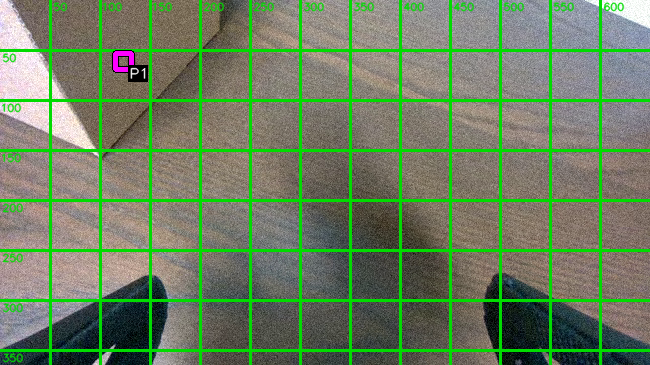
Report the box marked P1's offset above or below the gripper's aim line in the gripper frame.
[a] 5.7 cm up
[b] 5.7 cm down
a
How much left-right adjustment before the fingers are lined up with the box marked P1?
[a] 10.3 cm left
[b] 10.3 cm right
a
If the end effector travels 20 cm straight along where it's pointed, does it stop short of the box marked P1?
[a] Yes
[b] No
b
